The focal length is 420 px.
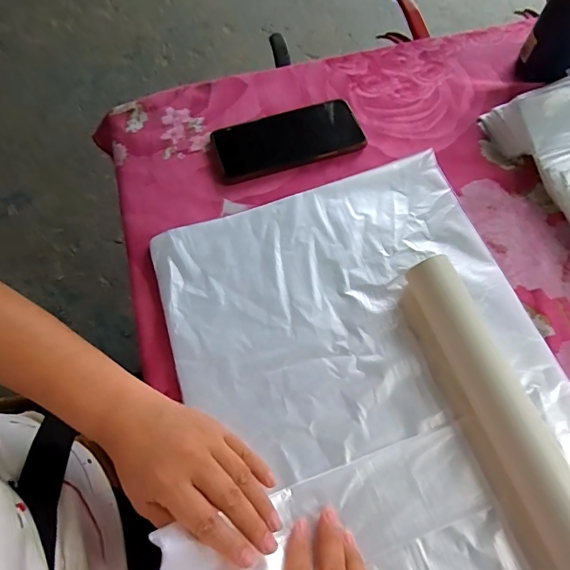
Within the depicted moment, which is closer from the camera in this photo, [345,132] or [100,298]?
[345,132]

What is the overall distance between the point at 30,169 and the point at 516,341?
125.0cm

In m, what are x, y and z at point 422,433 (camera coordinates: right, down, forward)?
(0.109, 0.118, 0.329)

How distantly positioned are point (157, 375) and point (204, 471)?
0.392 feet

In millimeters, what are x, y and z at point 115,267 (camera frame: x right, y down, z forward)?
(-426, -45, 1048)

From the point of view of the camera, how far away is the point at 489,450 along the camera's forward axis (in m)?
0.321

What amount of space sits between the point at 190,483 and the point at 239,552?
52 millimetres

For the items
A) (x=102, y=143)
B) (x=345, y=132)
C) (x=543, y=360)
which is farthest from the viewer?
(x=102, y=143)

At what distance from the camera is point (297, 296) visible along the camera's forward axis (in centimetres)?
38.3

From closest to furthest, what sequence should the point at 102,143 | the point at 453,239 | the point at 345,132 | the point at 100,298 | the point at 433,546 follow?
the point at 433,546 < the point at 453,239 < the point at 345,132 < the point at 102,143 < the point at 100,298

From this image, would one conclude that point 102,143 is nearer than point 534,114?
No

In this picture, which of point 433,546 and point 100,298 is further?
point 100,298

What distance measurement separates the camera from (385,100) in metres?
0.494

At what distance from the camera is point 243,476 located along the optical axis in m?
0.282

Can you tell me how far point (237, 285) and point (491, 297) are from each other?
0.228m

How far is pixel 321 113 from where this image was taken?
47.1cm

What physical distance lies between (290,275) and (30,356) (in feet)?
0.711

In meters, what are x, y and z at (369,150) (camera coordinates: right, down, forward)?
(0.093, -0.149, 0.461)

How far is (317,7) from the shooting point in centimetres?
140.8

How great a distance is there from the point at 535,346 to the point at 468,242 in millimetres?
110

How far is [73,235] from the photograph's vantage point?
108.9 centimetres

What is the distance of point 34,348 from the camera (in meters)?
0.293

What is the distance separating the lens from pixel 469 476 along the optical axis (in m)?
0.316
